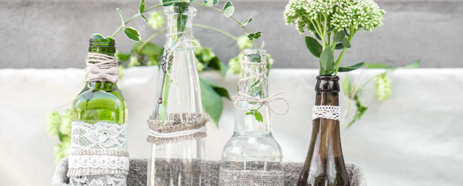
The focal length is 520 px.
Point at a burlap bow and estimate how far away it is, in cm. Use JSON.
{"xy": [101, 67], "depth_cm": 55.4}
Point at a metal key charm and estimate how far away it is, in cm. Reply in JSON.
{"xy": [164, 68], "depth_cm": 55.8}
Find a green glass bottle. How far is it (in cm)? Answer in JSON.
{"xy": [100, 94], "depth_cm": 55.4}
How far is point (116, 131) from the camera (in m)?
0.552
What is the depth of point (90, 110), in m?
0.552
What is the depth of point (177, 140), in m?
0.540
